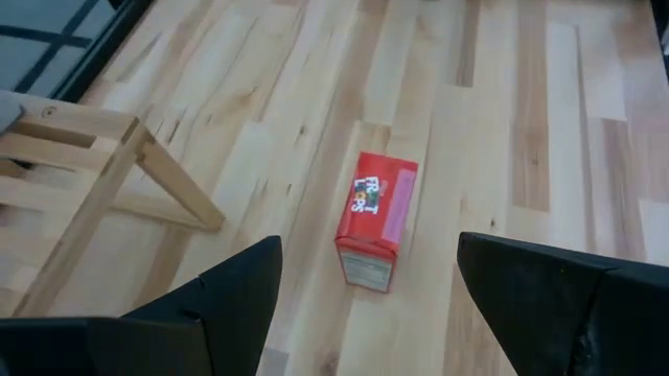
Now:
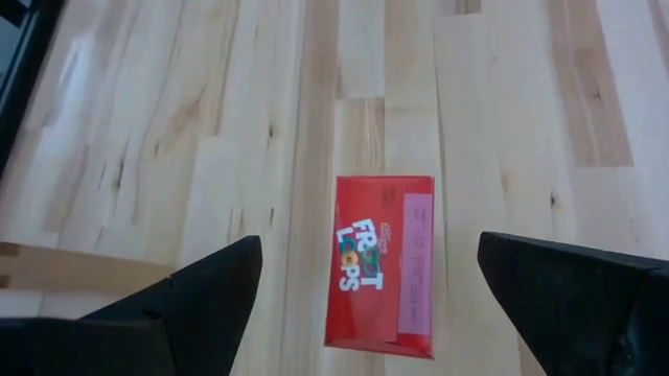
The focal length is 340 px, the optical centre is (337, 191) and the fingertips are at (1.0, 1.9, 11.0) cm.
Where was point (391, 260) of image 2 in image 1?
[384, 200]
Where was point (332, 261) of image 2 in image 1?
[349, 195]
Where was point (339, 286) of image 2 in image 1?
[350, 208]
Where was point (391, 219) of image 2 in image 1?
[389, 179]
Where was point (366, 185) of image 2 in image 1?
[378, 159]
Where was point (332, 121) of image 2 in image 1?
[350, 133]
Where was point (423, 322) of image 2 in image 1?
[395, 236]
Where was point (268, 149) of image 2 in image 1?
[297, 142]
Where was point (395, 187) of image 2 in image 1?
[396, 164]
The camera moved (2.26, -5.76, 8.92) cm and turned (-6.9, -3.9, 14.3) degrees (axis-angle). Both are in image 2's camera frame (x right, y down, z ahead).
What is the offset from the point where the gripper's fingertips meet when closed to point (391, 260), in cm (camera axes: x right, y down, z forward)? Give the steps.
Same point in image 1: (384, 200)
Lens distortion: small
Corrected for the turn = (384, 200) rotated by (6.9, 3.9, -14.3) degrees = (404, 144)
Parallax in y = 144 - 260 = -116 px
Pixels from centre = 144 - 191 = -47 px
Depth = (focal length * move down - pixels from centre * move ahead) / parallax = (340 * (-5.76) - (-47) * 8.92) / (-116) = (-1958.4 - (-419.24)) / (-116) = -1539.16 / (-116) = 13.3 cm
Right of the camera = (x - centre x) * depth / focal length = (391 - 337) * 13.3 / 340 = 2.1 cm
Down from the camera = (y - centre y) * depth / focal length = (260 - 191) * 13.3 / 340 = 2.7 cm
Offset = (right, down, depth) - fingertips = (2.1, 2.7, 13.3) - (1.0, 1.9, 11.0) = (1.1, 0.8, 2.3) cm
If I closed now, would that point be between the fingertips? no
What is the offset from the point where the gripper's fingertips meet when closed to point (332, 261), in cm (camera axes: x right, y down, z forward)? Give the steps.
Same point in image 1: (349, 195)
Lens distortion: small
Corrected for the turn = (349, 195) rotated by (6.9, 3.9, -14.3) degrees = (368, 148)
Parallax in y = 148 - 261 = -113 px
Pixels from centre = 148 - 191 = -43 px
Depth = (focal length * move down - pixels from centre * move ahead) / parallax = (340 * (-5.76) - (-43) * 8.92) / (-113) = (-1958.4 - (-383.56)) / (-113) = -1574.84 / (-113) = 13.9 cm
Right of the camera = (x - centre x) * depth / focal length = (332 - 337) * 13.9 / 340 = -0.2 cm
Down from the camera = (y - centre y) * depth / focal length = (261 - 191) * 13.9 / 340 = 2.9 cm
Offset = (right, down, depth) - fingertips = (-0.2, 2.9, 13.9) - (1.0, 1.9, 11.0) = (-1.2, 1.0, 2.9) cm
If I closed now, would that point be between the fingertips? no
